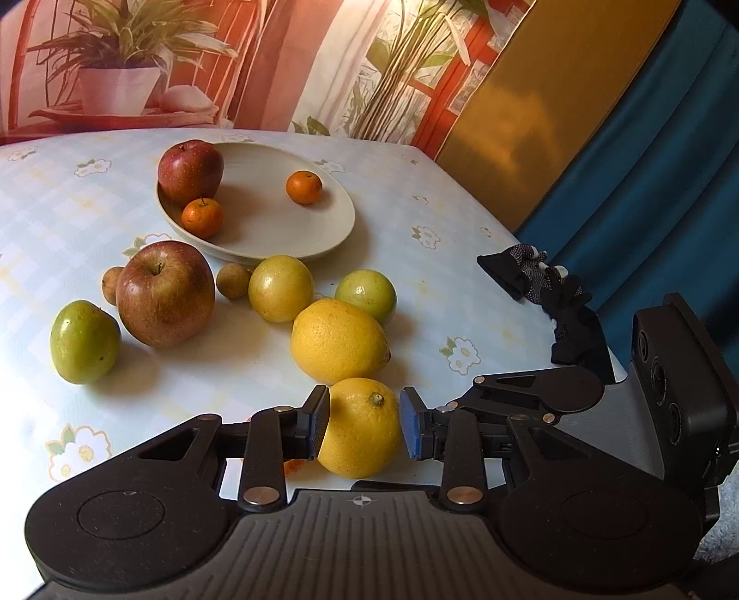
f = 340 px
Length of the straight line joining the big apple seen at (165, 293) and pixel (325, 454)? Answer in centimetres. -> 11.8
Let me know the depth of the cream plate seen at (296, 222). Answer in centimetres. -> 32.6
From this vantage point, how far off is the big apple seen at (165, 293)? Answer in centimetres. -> 16.3
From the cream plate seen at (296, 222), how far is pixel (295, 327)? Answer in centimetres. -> 15.2
